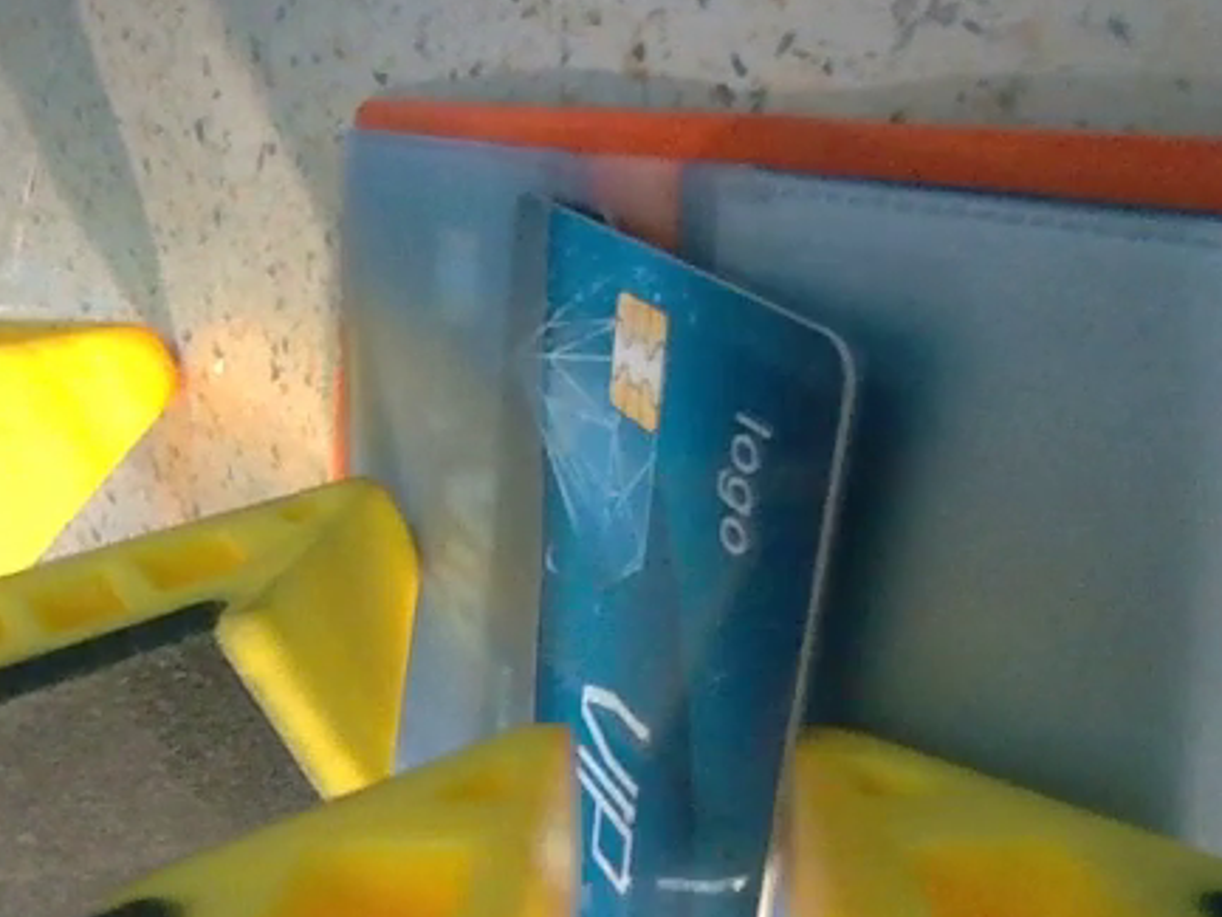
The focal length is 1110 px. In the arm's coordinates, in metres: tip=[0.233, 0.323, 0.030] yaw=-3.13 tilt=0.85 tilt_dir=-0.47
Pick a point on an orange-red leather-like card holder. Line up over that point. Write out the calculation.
Orange-red leather-like card holder: pixel (1028, 173)
Where the gripper would land: (738, 755)
Gap right in the picture ≈ 0.022 m
Gap up in the picture ≈ 0.050 m
Picture right, in the arm's axes = (cos(yaw), sin(yaw)) = (cos(-3.13), sin(-3.13)) = (-1.000, -0.012)
Picture up, in the arm's axes = (-sin(yaw), cos(yaw)) = (0.012, -1.000)
Move = gap right × picture right + gap up × picture up = 0.022 × (-1.000, -0.012) + 0.050 × (0.012, -1.000) = (-0.021, -0.050) m
Target = tip + move = (0.233, 0.323) + (-0.021, -0.050) = (0.212, 0.273) m
Length of the move = √((-0.021)² + (-0.050)²) = 0.054 m
Lined up before the move (within 0.02 m)? 0.054 ≥ 0.02, so no
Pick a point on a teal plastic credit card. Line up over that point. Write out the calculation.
Teal plastic credit card: pixel (675, 534)
Where the gripper would land: (738, 755)
Gap right in the picture ≈ -0.007 m
Gap up in the picture ≈ 0.019 m
Picture right, in the arm's axes = (cos(yaw), sin(yaw)) = (cos(-3.13), sin(-3.13)) = (-1.000, -0.012)
Picture up, in the arm's axes = (-sin(yaw), cos(yaw)) = (0.012, -1.000)
Move = gap right × picture right + gap up × picture up = -0.007 × (-1.000, -0.012) + 0.019 × (0.012, -1.000) = (0.007, -0.019) m
Target = tip + move = (0.233, 0.323) + (0.007, -0.019) = (0.240, 0.304) m
Length of the move = √(0.007² + (-0.019)²) = 0.02025 m
Lined up before the move (within 0.02 m)? 0.02025 ≥ 0.02, so no
